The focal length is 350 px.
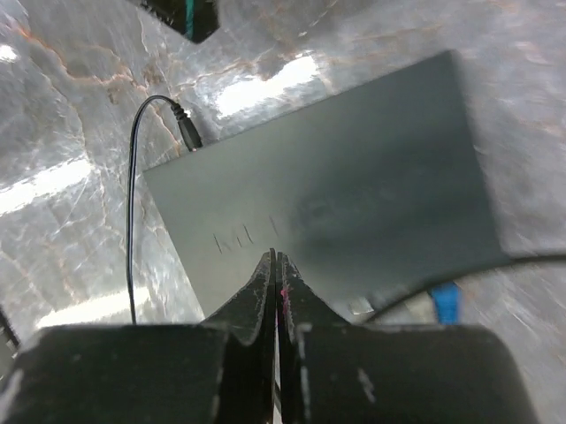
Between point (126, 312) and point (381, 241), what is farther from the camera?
point (126, 312)

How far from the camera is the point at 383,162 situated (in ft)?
0.527

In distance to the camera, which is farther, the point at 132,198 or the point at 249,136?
the point at 132,198

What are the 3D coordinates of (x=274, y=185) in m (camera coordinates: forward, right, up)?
(0.172, -0.003, 0.014)

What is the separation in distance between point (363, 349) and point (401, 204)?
141mm

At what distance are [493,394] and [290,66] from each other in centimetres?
17.8

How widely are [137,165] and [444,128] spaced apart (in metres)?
0.169

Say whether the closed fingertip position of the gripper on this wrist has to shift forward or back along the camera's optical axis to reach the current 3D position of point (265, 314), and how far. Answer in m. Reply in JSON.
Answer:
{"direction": "back", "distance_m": 0.065}

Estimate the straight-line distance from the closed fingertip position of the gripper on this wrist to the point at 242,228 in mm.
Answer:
38

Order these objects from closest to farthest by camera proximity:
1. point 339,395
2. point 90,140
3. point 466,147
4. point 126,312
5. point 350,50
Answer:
1. point 339,395
2. point 466,147
3. point 350,50
4. point 90,140
5. point 126,312

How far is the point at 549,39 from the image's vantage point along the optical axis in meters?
0.159

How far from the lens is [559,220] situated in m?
0.177

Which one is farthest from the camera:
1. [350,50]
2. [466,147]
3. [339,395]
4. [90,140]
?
[90,140]

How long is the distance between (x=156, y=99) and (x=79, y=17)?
0.063 m

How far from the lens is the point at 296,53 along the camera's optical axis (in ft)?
0.587

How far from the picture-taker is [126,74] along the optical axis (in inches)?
7.75

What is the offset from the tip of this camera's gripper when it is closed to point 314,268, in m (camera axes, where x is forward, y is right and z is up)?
(0.030, 0.019, -0.008)

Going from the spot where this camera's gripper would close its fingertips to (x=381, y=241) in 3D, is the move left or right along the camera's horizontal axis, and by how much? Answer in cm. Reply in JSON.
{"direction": "right", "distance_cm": 5.1}

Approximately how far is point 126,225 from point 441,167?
18.5 centimetres

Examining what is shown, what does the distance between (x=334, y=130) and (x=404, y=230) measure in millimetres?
58

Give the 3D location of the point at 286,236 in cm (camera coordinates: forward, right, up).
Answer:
(17.7, 0.3, -1.2)

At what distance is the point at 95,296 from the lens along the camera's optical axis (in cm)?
23.7

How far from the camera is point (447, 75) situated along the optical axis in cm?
14.8

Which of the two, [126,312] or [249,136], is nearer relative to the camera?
[249,136]

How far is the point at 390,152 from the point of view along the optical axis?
0.159 meters

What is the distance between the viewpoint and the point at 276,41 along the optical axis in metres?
0.179

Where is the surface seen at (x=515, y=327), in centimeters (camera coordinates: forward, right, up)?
(19.4, 13.2, -6.5)
